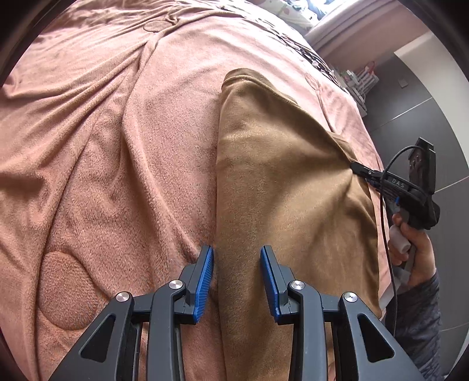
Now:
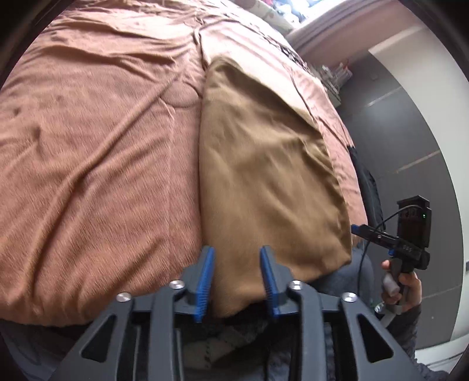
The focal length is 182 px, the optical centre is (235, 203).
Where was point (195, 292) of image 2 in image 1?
on the gripper
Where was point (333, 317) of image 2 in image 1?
on the gripper
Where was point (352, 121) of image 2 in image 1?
[380, 135]
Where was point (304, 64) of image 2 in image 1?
[330, 71]
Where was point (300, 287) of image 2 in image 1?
on the gripper
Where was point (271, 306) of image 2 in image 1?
on the gripper
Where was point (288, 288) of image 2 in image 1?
on the gripper
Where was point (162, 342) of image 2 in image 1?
on the gripper
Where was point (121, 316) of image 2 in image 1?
on the gripper
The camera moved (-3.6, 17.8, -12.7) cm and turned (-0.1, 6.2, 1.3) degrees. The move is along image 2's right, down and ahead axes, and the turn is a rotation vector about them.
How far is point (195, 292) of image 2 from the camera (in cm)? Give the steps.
Match in image 1: it moves with the camera, so can't triangulate
Depth ≈ 7.0 cm
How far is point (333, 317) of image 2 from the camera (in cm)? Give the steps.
Match in image 1: it moves with the camera, so can't triangulate
Depth ≈ 6.0 cm
